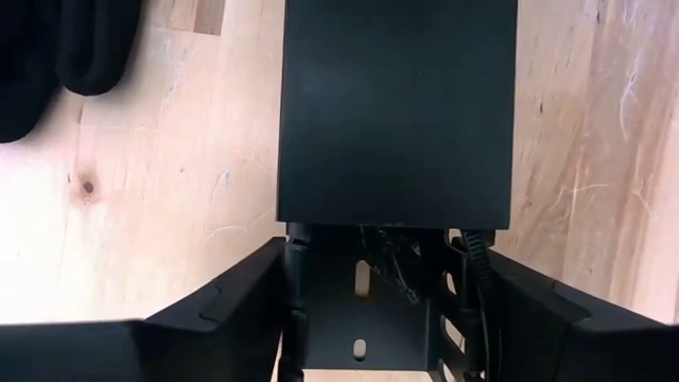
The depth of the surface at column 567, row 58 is 5 inches.
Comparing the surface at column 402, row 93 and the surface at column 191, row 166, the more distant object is the surface at column 191, row 166.
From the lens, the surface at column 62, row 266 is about 5 inches away.
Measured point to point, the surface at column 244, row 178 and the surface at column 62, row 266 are 3 inches apart.
